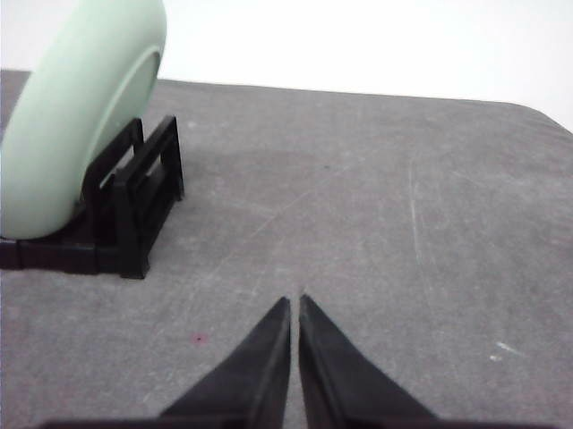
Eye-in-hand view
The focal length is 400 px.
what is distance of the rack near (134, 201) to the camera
The distance from the camera to the rack near (134, 201) comes out to 264 millimetres.

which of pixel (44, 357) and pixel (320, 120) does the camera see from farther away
Looking at pixel (44, 357) and pixel (320, 120), the one further back is pixel (320, 120).

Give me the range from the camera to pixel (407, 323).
The depth of pixel (407, 323) is 271 millimetres.

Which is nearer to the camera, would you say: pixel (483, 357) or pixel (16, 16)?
Looking at pixel (483, 357) and pixel (16, 16), the camera sits closer to pixel (483, 357).

